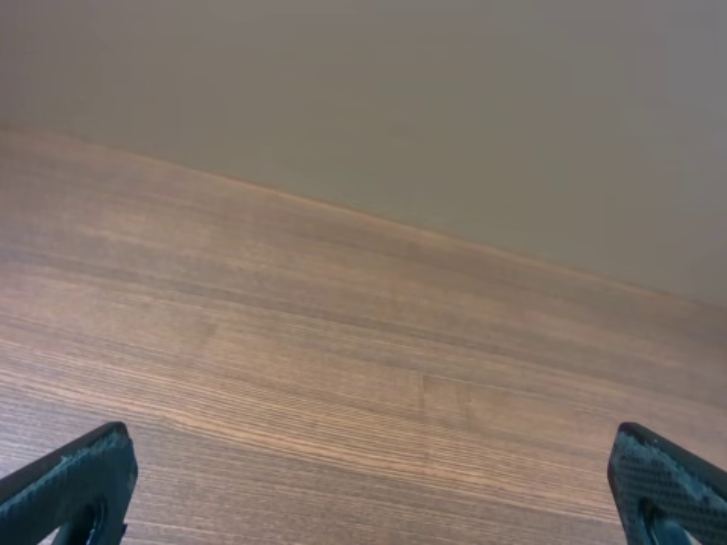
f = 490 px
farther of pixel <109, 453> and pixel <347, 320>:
Pixel <347, 320>.
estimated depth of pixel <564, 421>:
38 cm.
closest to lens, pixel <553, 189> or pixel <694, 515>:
Pixel <694, 515>.
